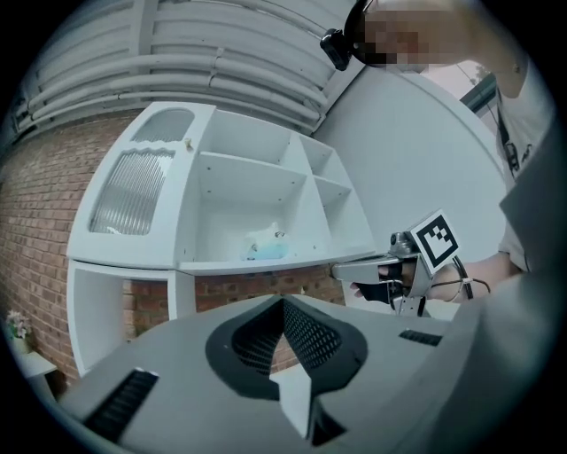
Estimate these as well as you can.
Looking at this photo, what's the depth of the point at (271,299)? 10.2 centimeters
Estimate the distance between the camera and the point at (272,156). 71.6 centimeters
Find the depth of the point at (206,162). 35.5 centimeters
